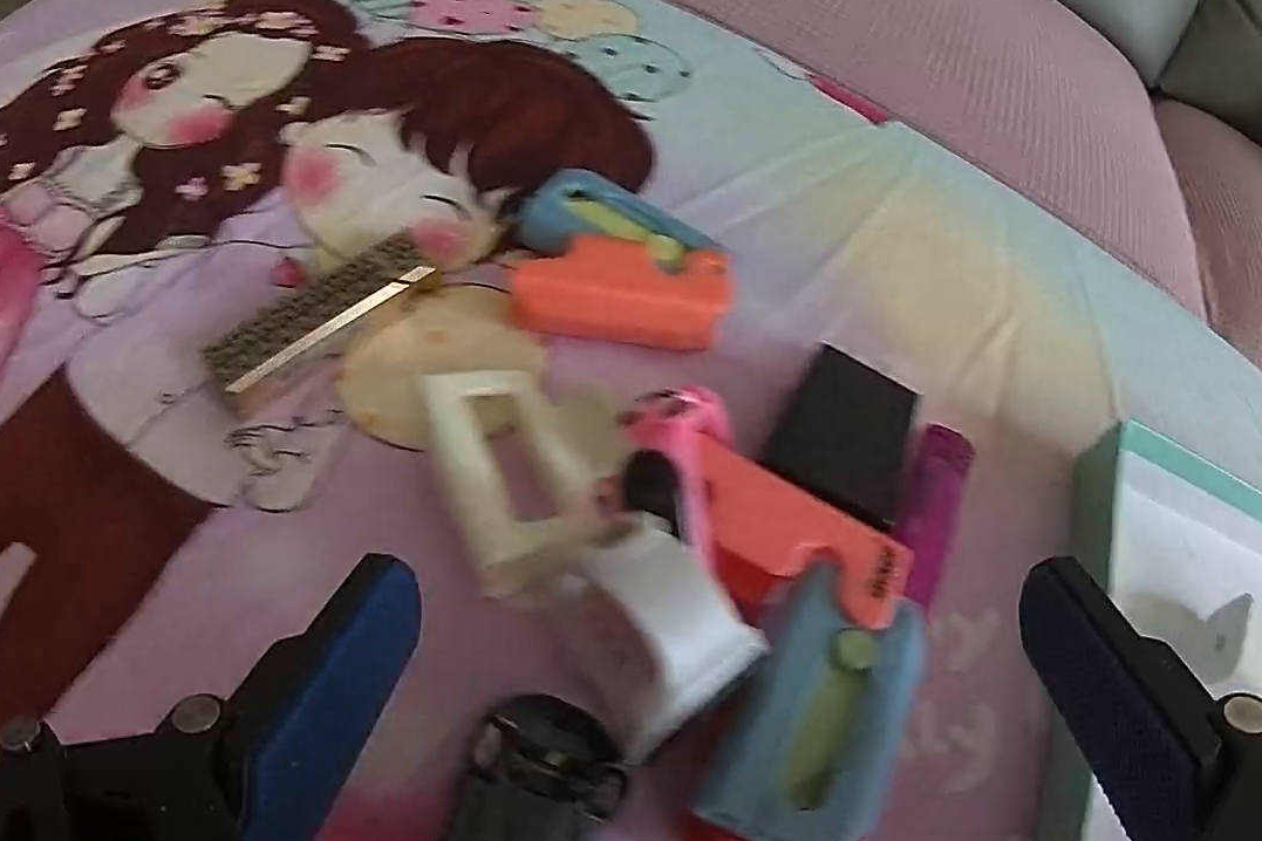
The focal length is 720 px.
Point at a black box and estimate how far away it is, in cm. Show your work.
Location: (841, 440)
Edge pixels: (786, 401), (904, 466)
Apparent size = √((904 − 786)² + (466 − 401)²) = 135 px
Real size ≈ 3.9 cm
Depth = focal length × real size / apparent size = 720 × 3.9 / 135 = 20.8 cm
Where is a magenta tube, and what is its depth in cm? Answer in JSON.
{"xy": [930, 511], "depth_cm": 21.3}
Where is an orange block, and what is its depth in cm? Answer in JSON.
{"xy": [788, 535], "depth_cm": 17.0}
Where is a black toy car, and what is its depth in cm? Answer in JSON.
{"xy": [514, 840], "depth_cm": 12.6}
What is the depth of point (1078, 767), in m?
0.155
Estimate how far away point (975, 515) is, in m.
0.227
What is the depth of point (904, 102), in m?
0.404
